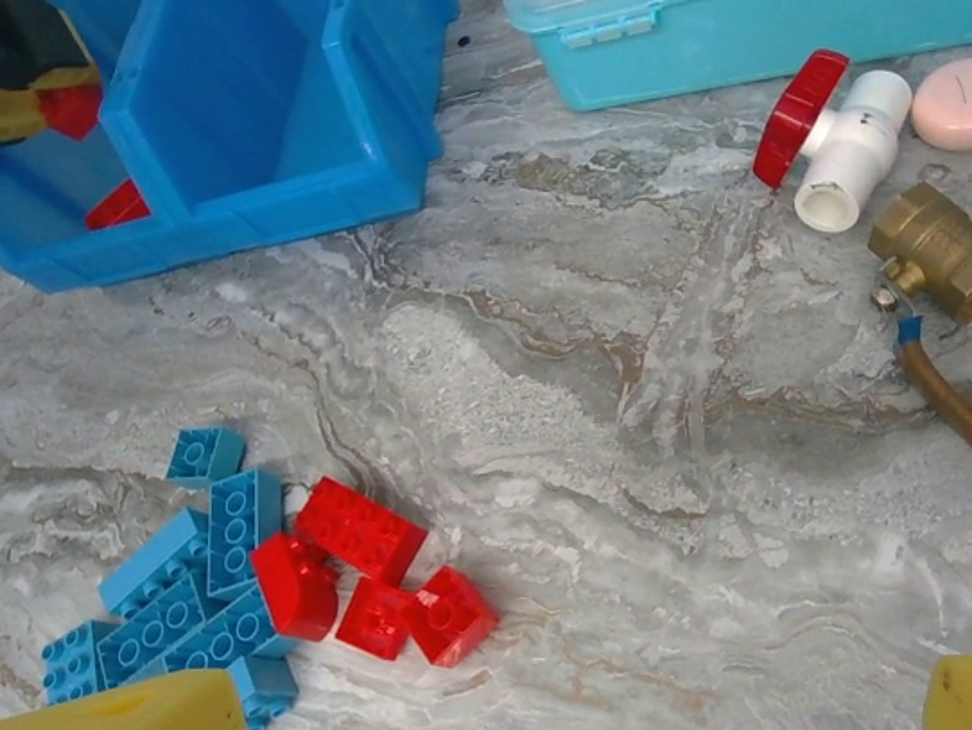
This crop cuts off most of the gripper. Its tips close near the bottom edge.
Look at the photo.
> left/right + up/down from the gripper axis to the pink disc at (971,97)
0.189 metres right; 0.075 metres up
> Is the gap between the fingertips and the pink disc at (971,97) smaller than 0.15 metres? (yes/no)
no
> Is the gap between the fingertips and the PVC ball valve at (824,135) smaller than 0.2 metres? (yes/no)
no
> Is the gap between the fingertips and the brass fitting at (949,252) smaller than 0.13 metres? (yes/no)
no
